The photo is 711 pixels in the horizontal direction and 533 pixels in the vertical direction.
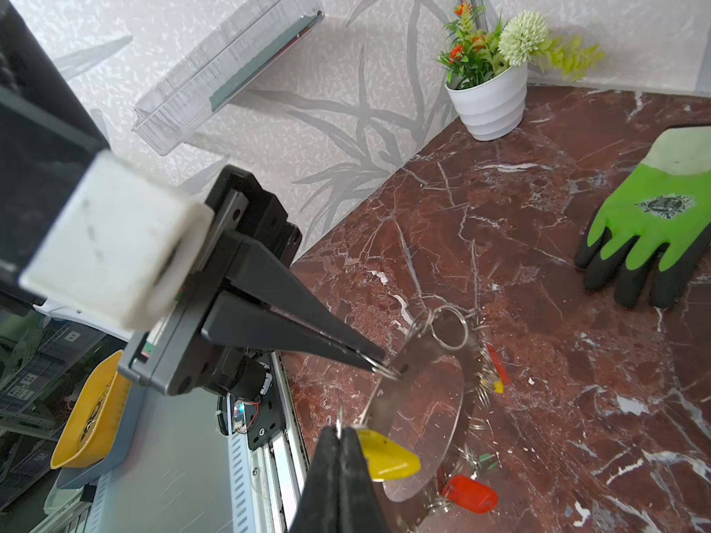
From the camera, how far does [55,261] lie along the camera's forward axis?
52mm

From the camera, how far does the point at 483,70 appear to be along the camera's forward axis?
0.53 m

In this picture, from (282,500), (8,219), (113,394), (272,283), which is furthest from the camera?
(113,394)

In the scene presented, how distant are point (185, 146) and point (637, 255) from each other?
72.4cm

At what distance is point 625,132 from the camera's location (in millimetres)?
466

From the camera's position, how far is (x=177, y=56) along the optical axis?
515 millimetres

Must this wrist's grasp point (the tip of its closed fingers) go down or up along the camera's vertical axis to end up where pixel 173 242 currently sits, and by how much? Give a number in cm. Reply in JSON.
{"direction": "up", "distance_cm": 5.6}

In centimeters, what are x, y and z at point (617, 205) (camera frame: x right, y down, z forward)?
(32.0, -7.0, 39.5)

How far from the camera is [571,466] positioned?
292 mm

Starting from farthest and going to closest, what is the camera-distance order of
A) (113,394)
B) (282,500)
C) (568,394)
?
1. (113,394)
2. (282,500)
3. (568,394)

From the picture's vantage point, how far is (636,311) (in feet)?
1.10

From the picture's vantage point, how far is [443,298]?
0.46 metres

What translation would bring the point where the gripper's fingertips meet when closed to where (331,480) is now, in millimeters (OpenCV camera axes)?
(2, -5, -25)

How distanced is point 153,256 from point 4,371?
9.820ft

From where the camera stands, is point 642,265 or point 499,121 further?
point 499,121

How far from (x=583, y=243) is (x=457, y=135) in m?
0.38

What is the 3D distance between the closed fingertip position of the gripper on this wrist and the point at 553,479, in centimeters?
30.7

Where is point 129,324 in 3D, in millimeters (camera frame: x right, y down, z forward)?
(-48, 12, 60)

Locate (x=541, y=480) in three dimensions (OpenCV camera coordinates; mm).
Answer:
(174, 189, 296)

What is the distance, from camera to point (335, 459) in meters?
0.07

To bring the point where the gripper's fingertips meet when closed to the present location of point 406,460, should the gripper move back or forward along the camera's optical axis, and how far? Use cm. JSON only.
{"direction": "forward", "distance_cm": 2.2}

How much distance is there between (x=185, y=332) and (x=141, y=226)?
0.249 feet

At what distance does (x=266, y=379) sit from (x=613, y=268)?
50.9 cm

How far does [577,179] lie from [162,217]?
549 millimetres

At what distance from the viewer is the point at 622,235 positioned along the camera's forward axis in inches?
14.38

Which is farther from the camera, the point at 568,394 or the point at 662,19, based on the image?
the point at 662,19

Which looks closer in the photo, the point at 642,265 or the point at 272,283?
the point at 272,283
